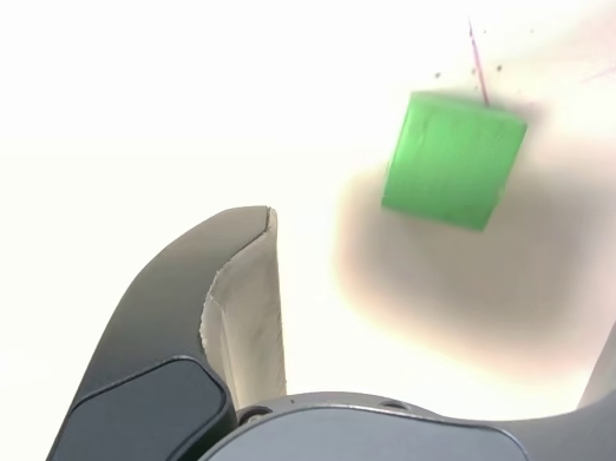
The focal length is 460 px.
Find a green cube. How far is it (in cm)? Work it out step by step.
Position in the image: (453, 162)
Endpoints: (436, 218), (471, 102)
Size in pixels = √((471 - 436)² + (218 - 102)²) = 121 px
True size ≈ 4.2 cm
Distance from the camera = focal length · true size / size in pixels = 460 · 4.2 / 121 = 16.0 cm
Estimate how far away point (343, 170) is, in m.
0.205
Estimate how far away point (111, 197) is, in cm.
24.4
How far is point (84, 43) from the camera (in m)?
0.212
